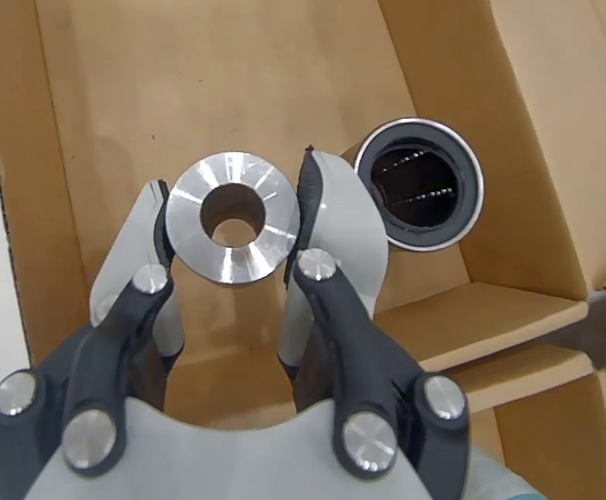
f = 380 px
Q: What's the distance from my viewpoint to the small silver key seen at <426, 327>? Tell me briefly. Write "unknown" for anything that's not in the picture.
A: unknown
